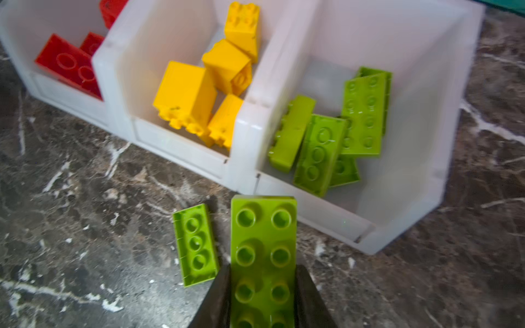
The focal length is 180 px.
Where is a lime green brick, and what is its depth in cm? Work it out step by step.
Pixel: (294, 121)
Opposite edges: (276, 168), (305, 96)
Apparent size = √((305 − 276)² + (168 − 96)²) = 78 px
Physical size ≈ 6.8 cm
Depth = focal length × physical size / apparent size = 180 × 6.8 / 78 = 15.7 cm
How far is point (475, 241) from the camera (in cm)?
17.1
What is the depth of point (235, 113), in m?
0.17
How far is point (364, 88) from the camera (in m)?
0.16
